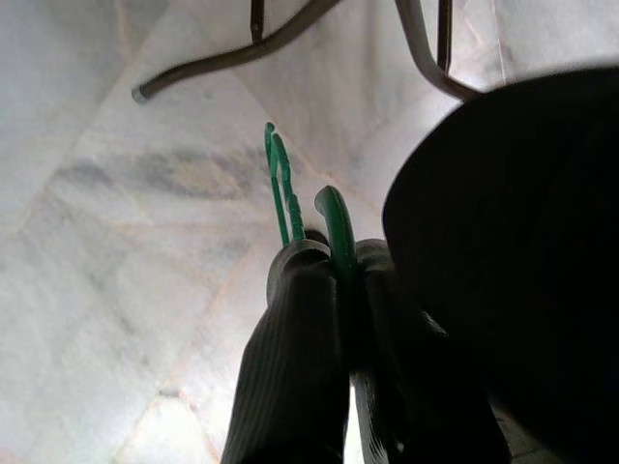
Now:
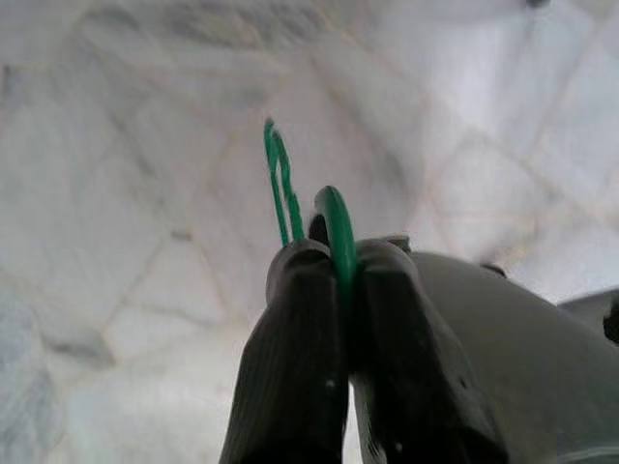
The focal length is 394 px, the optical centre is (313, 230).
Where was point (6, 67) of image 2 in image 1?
out of view
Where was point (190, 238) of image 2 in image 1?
[177, 395]
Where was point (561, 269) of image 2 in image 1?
hidden
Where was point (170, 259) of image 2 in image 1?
[158, 418]
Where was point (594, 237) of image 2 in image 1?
hidden
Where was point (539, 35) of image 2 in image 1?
hidden
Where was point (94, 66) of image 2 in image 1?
[68, 226]
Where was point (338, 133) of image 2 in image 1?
hidden
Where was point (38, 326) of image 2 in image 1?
out of view
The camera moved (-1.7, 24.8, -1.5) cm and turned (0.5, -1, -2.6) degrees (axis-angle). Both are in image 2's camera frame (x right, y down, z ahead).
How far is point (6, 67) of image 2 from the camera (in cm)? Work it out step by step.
Same point in image 1: out of view, so can't triangulate
Estimated depth ~ 62.7 cm
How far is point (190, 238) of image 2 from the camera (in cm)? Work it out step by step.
Same point in image 1: (177, 395)
Lens distortion: small
With the camera's turn undone = (177, 395) rotated by (-0.5, 1, 2.6) degrees = (177, 392)
Disparity in y = 392 - 238 = 154 px
Pixels from centre = 392 - 230 = 162 px
Depth = (focal length * move down - pixels from centre * move ahead) / disparity = (394 * 24.8 - 162 * (-1.5)) / 154 = (9771.2 - (-243)) / 154 = 10014.2 / 154 = 65.0 cm
